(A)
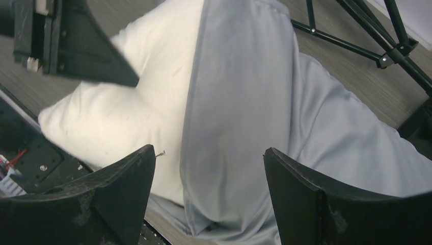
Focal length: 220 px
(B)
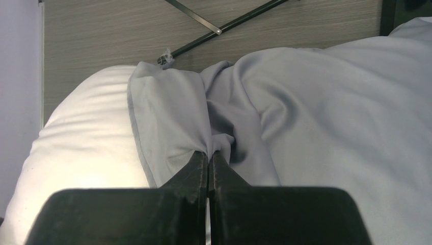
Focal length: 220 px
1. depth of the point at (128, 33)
54.0cm
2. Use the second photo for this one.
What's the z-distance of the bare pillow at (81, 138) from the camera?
27.4cm
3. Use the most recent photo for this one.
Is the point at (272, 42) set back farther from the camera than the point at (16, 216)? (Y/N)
Y
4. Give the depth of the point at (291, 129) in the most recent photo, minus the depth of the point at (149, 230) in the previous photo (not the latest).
-20.3cm
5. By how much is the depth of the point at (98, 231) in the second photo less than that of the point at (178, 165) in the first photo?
19.8cm
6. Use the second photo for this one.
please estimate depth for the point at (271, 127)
21.9cm
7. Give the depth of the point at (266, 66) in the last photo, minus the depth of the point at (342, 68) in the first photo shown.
-24.5cm
